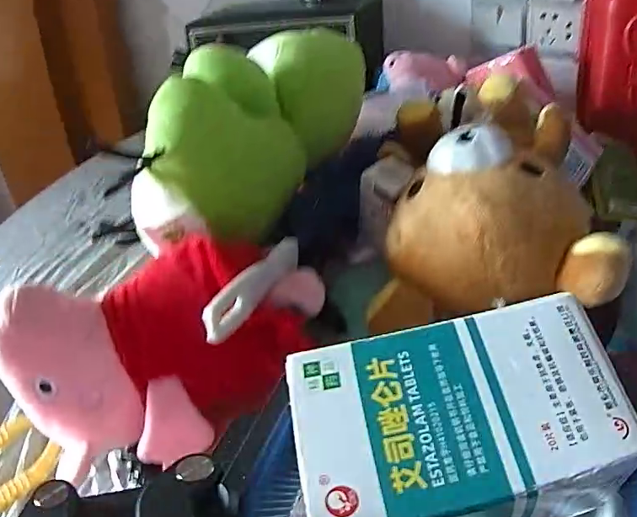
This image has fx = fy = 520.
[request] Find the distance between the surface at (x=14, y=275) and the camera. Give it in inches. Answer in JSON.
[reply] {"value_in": 21}
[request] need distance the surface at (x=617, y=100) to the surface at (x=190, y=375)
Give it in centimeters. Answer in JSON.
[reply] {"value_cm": 52}
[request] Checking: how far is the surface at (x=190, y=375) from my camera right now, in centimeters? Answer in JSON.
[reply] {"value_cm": 26}
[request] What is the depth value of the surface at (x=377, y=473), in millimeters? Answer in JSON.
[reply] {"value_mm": 78}
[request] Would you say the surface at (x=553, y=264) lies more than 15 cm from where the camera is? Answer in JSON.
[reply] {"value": true}
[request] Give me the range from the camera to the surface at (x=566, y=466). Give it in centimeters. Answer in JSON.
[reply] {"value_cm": 7}
